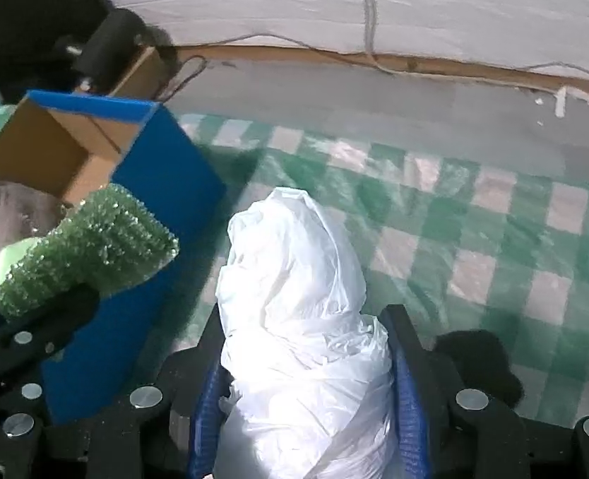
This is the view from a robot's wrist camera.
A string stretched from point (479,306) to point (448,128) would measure 58.7 centimeters.
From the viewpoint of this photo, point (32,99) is 38.1 centimeters away.
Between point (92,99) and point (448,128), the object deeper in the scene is point (448,128).
